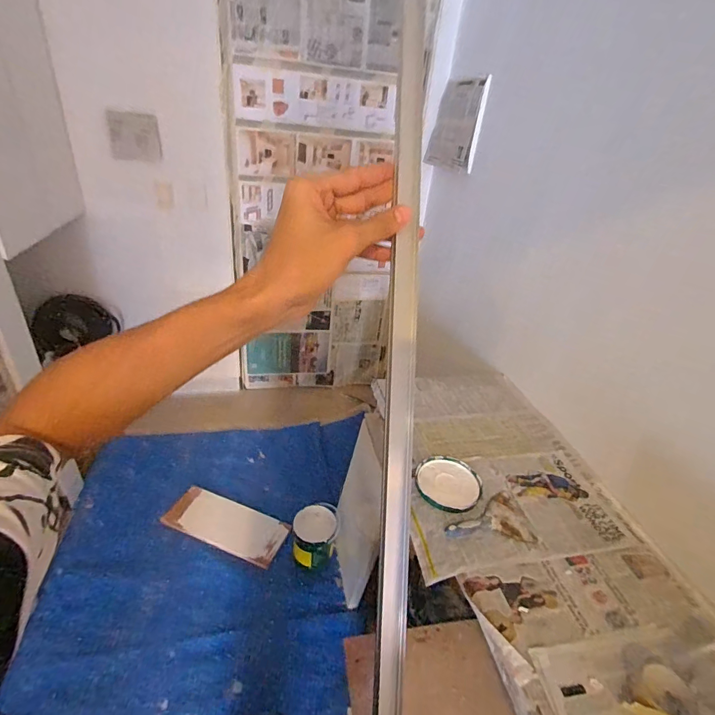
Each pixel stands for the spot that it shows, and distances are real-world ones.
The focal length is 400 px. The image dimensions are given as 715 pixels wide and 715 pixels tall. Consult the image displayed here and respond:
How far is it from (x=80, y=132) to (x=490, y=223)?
2.07 metres

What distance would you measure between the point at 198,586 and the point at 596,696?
1.48m

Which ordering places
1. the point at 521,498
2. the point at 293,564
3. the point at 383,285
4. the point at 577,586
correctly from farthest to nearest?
the point at 383,285 > the point at 293,564 > the point at 521,498 > the point at 577,586

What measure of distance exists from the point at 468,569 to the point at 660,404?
71.7 centimetres

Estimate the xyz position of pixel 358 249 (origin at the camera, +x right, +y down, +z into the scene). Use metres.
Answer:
(0.001, -0.076, 0.285)

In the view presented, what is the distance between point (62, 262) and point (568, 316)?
2.54 meters

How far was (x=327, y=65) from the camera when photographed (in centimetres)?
197.7

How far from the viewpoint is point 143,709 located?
4.158 ft

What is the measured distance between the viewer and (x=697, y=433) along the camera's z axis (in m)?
0.99

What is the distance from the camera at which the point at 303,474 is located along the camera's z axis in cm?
221.2

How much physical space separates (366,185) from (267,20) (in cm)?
213.0

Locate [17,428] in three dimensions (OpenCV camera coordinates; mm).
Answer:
(-260, 54, 310)

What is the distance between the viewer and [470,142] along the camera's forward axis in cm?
183.6

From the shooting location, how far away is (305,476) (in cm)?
221.2

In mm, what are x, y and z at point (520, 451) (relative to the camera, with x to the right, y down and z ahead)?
(503, 290, 1249)

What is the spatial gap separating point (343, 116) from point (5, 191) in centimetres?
154.1

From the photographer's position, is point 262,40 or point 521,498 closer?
point 521,498

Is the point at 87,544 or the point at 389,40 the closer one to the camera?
the point at 87,544

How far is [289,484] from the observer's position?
2193 mm

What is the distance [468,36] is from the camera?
1900mm

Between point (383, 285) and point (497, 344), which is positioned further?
point (383, 285)

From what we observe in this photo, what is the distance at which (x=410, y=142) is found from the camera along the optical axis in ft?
7.37

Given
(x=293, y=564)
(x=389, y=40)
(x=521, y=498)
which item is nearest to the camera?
(x=521, y=498)
